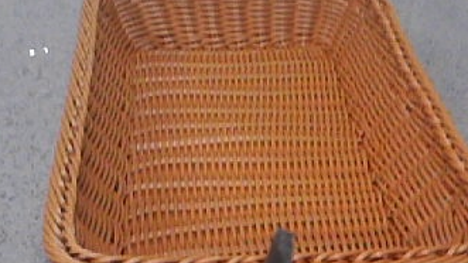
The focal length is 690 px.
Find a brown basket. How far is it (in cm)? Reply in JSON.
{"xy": [265, 127], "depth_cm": 51.7}
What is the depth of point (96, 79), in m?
0.482
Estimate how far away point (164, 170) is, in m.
0.473
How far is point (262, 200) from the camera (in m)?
0.455
